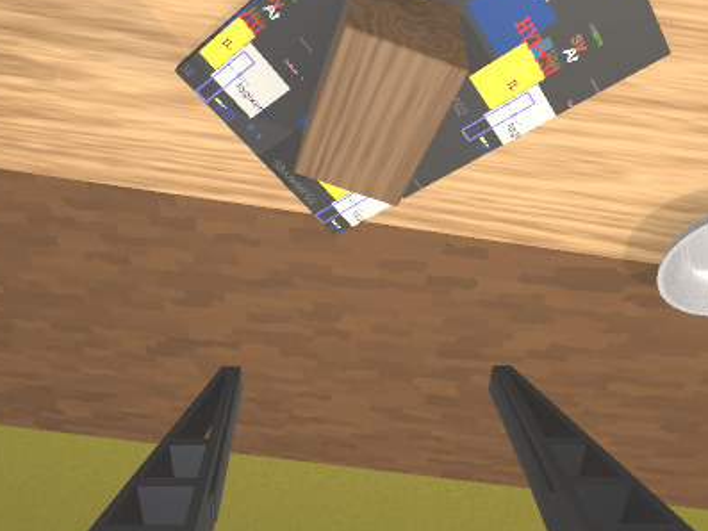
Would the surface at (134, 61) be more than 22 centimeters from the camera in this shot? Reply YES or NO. YES
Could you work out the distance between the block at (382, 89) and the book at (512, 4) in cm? Around 8.8 centimeters
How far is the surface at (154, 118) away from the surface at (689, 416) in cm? Around 47.0 centimeters
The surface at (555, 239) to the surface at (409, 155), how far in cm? Around 16.4 centimeters
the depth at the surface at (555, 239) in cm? Around 36.2 centimeters
